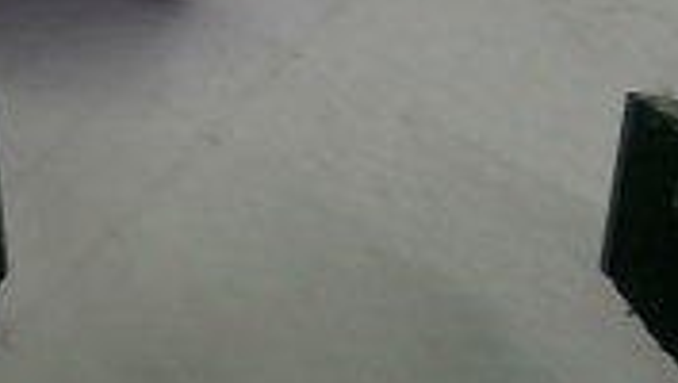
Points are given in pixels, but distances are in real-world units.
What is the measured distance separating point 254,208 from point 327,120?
0.021 meters

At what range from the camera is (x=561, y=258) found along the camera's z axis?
0.443 feet

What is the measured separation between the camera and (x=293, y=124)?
145 millimetres

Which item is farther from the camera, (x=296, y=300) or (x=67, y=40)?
(x=67, y=40)

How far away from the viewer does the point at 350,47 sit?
15.4 cm

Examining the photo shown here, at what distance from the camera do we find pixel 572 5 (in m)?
0.162

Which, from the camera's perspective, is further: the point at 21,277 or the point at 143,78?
the point at 143,78

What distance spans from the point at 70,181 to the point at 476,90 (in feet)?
0.238

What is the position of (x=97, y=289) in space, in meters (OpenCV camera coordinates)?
(-0.038, 0.015, 0.128)

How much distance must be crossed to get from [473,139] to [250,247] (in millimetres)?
42

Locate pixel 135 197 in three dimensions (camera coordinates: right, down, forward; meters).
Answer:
(-0.034, 0.001, 0.136)

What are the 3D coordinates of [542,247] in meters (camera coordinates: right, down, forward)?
(0.031, 0.008, 0.136)

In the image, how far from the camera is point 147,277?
0.129m

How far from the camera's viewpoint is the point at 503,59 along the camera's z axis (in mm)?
154

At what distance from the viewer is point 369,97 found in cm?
14.9

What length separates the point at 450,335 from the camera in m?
0.128

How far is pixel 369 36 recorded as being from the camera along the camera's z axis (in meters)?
0.156

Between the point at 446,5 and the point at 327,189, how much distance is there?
1.84 inches

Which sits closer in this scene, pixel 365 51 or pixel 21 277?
pixel 21 277

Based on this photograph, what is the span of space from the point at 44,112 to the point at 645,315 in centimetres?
10.0

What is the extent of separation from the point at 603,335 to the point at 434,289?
0.024 m
